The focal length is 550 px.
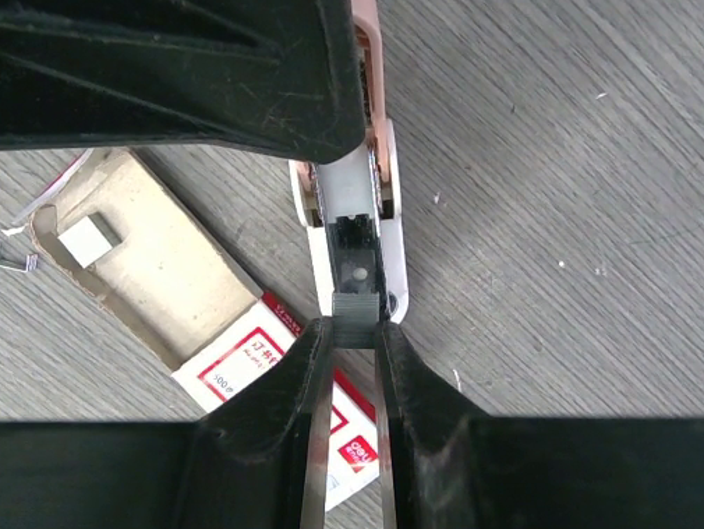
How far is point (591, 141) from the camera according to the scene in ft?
0.53

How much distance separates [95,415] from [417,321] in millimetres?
115

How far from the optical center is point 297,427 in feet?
0.25

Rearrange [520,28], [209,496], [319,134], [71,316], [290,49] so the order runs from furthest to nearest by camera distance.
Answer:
[71,316]
[520,28]
[319,134]
[290,49]
[209,496]

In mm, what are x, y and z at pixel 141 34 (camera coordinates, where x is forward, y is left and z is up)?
(63, 24, 27)

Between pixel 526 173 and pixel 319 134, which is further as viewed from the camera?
pixel 526 173

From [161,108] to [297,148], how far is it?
26mm

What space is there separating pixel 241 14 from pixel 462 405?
6.5 cm

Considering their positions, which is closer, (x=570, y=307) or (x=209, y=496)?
(x=209, y=496)

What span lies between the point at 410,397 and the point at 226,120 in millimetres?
55

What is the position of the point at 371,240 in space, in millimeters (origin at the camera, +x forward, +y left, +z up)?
(145, -5, 6)

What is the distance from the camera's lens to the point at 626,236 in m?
0.17

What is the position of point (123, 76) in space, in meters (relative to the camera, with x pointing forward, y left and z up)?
(0.077, 0.032, 0.026)

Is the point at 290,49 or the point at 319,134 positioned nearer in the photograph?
the point at 290,49

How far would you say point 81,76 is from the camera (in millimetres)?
76

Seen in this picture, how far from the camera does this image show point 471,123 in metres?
0.16

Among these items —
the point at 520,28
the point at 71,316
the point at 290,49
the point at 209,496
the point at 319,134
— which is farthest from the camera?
the point at 71,316

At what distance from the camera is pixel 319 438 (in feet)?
0.32

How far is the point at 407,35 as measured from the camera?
15.6 centimetres

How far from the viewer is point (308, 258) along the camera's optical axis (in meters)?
0.17

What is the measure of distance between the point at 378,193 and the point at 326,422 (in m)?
0.06

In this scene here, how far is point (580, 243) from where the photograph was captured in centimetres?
16.9

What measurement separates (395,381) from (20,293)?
141mm
